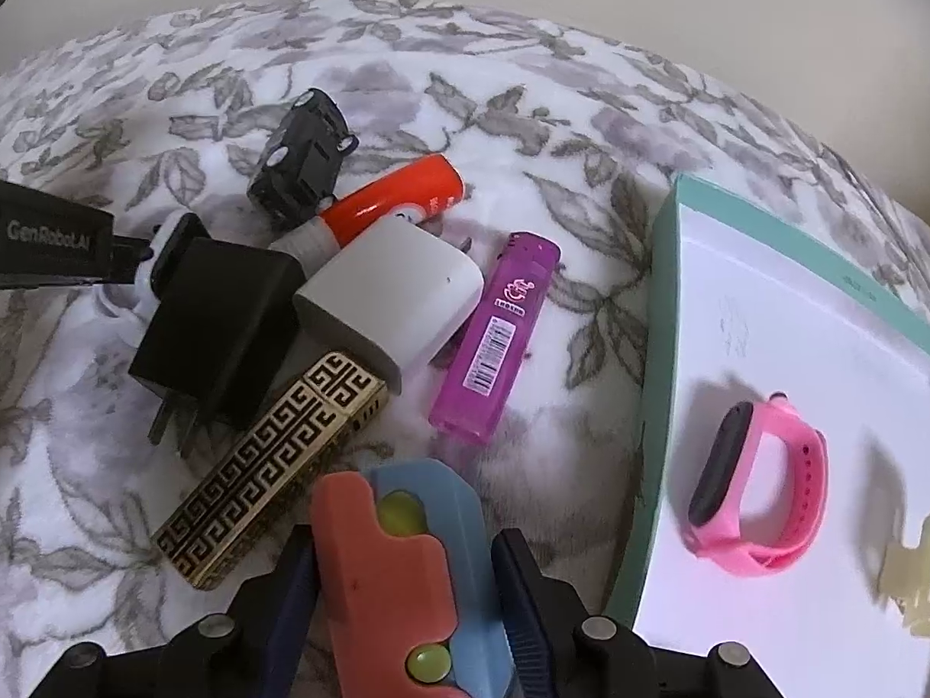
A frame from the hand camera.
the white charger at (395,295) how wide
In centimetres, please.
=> I'd say 4.2 centimetres.
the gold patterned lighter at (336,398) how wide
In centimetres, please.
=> I'd say 2.2 centimetres.
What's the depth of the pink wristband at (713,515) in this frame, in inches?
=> Close to 4.2 inches.
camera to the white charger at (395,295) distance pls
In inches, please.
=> Looks like 5.1 inches.
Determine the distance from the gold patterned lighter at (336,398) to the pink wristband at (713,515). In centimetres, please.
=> That's roughly 11.2 centimetres.
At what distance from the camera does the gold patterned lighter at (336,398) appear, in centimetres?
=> Close to 12.9 centimetres.
